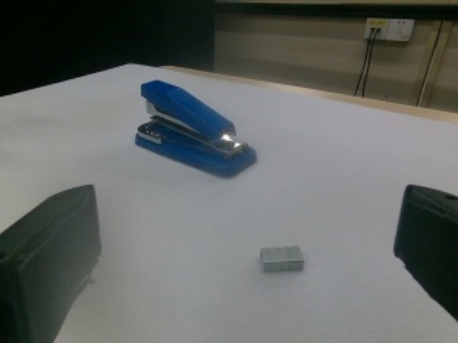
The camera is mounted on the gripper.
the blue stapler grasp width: 2.2 in
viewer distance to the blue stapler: 12.1 in
